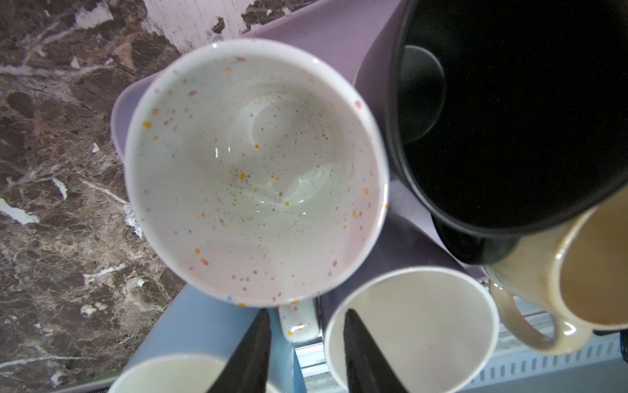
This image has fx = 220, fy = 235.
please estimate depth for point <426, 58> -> Roughly 14.5 cm from the viewpoint.
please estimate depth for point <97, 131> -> Roughly 16.0 cm from the viewpoint.
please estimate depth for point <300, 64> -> Roughly 6.3 cm from the viewpoint.
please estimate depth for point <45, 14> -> Roughly 13.8 cm from the viewpoint.
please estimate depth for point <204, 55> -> Roughly 6.1 cm from the viewpoint.
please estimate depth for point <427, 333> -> Roughly 14.1 cm from the viewpoint.
